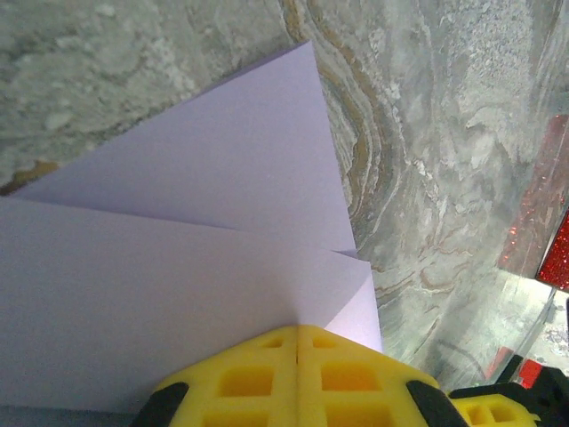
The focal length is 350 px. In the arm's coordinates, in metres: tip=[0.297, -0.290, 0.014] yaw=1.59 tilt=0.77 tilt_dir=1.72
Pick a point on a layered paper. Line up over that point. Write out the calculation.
Layered paper: at (196, 222)
Where the gripper would land: (290, 342)
Offset right in the picture: about -0.023 m
Offset up in the picture: about 0.041 m
Picture right, in the arm's axes = (cos(yaw), sin(yaw)) = (cos(1.59), sin(1.59)) = (-0.019, 1.000)
Picture up, in the arm's axes = (-sin(yaw), cos(yaw)) = (-1.000, -0.019)
Move = offset right * picture right + offset up * picture up = -0.023 * (-0.019, 1.000) + 0.041 * (-1.000, -0.019) = (-0.041, -0.024) m
Goal = tip + move = (0.297, -0.290) + (-0.041, -0.024) = (0.256, -0.314) m
Length of the move = sqrt((-0.041)^2 + (-0.024)^2) = 0.048 m
Already lined up (within 0.02 m)? 0.048 >= 0.02, so no
